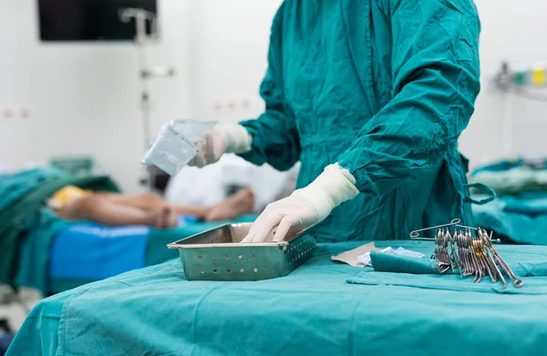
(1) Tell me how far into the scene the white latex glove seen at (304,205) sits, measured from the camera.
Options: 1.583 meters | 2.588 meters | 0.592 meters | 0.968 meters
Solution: 1.583 meters
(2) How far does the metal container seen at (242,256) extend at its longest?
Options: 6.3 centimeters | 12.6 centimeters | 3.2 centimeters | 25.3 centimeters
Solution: 25.3 centimeters
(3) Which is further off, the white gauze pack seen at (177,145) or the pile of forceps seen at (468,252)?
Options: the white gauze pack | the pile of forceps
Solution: the white gauze pack
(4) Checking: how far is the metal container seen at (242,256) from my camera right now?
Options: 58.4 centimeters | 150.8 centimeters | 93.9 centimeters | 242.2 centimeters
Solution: 150.8 centimeters
